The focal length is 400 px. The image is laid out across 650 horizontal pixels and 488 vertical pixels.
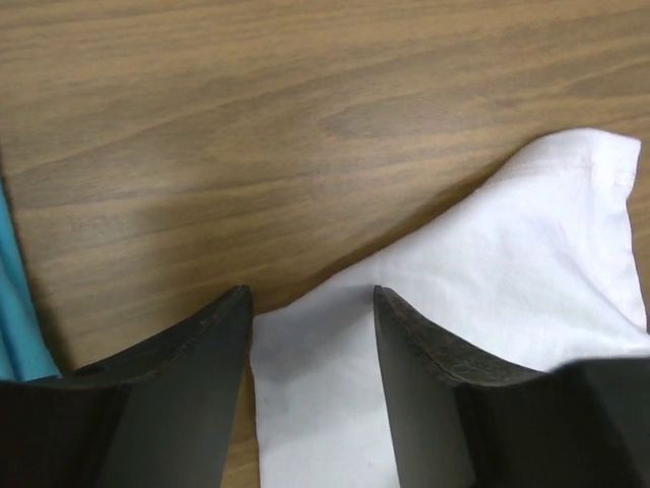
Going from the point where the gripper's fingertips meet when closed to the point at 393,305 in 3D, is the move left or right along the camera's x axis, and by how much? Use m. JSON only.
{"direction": "right", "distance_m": 0.027}

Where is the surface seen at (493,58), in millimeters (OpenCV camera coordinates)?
(68, -79, 162)

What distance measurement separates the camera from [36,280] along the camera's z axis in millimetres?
132

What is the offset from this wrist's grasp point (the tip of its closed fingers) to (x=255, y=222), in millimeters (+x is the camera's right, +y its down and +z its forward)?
(-21, -26, -1)

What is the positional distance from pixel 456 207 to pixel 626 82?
107 millimetres

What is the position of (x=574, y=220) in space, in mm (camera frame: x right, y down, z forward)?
(109, -13, 174)

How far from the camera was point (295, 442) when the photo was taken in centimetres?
6.3

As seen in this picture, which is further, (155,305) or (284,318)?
(155,305)

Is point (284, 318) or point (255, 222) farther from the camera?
point (255, 222)

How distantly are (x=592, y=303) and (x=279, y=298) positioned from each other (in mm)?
140

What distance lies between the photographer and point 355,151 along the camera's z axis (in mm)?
154

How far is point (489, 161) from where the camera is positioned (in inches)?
6.70

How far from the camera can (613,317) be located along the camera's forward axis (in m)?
0.18

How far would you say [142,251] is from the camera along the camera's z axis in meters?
0.14

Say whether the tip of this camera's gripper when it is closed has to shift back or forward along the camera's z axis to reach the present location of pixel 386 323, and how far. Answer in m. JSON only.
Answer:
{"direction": "back", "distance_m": 0.024}

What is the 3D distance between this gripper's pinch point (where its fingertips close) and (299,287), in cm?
1.0

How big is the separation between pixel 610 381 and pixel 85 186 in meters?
0.15

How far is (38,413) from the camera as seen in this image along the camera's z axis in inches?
1.25

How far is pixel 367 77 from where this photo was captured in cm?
15.0

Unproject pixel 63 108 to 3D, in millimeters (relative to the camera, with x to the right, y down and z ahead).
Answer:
(-85, -45, 126)

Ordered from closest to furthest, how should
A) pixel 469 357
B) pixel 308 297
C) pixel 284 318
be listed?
1. pixel 469 357
2. pixel 284 318
3. pixel 308 297

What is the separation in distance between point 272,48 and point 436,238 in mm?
93

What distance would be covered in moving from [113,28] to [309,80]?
0.07 metres

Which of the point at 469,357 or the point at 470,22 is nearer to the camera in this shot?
the point at 469,357

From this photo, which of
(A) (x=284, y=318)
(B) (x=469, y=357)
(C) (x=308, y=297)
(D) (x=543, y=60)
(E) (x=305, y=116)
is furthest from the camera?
(D) (x=543, y=60)

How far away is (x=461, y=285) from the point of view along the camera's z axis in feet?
0.53

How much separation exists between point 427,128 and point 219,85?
8.1 cm
